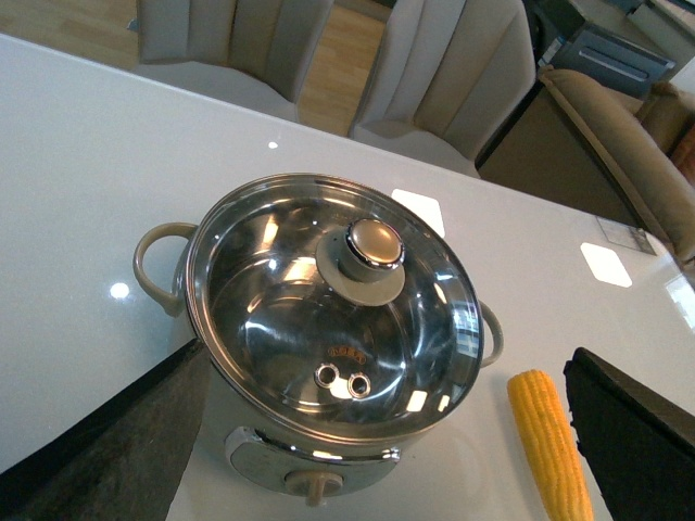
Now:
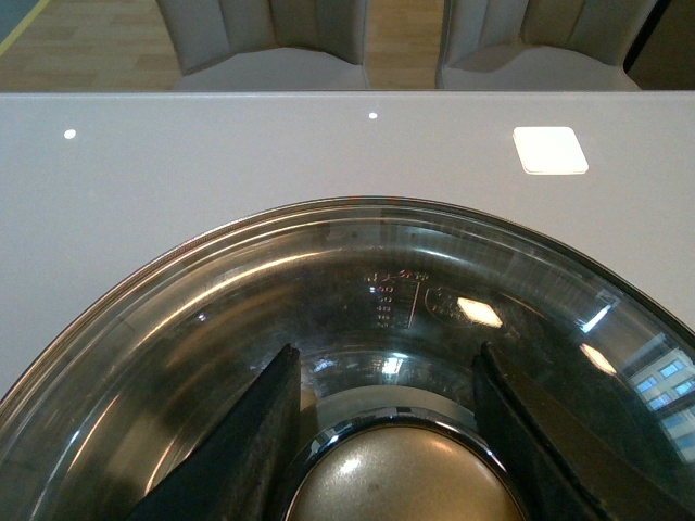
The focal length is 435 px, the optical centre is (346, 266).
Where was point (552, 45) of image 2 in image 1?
[433, 133]
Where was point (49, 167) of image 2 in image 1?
[91, 114]
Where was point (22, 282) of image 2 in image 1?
[82, 186]
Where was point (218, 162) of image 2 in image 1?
[219, 146]
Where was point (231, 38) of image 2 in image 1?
[190, 46]
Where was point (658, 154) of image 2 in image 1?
[472, 212]
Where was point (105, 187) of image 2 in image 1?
[137, 140]
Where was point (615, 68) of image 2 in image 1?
[469, 162]
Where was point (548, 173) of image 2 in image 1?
[415, 206]
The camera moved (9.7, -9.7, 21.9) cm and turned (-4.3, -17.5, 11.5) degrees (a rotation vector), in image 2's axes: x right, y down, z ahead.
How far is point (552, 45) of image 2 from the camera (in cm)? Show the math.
Same point in image 1: (433, 133)
Lens distortion: small
With the camera's turn undone = (433, 133) rotated by (4.3, 17.5, -11.5) degrees = (552, 48)
Disparity in y = 48 - 45 = 3 px, too small to triangulate
Depth by eye ≈ 108.9 cm
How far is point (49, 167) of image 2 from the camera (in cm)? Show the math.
Same point in image 1: (91, 114)
Lens distortion: small
With the camera's turn undone = (91, 114) rotated by (4.3, 17.5, -11.5) degrees = (218, 135)
Disparity in x = 218 - 49 = 169 px
Pixels from centre = 218 - 346 = -128 px
Depth = (focal length · move right - pixels from centre · move ahead) / disparity = (435 · 9.7 - (-128) · 21.9) / 169 = (4219.5 - (-2803.2)) / 169 = 7022.7 / 169 = 41.6 cm
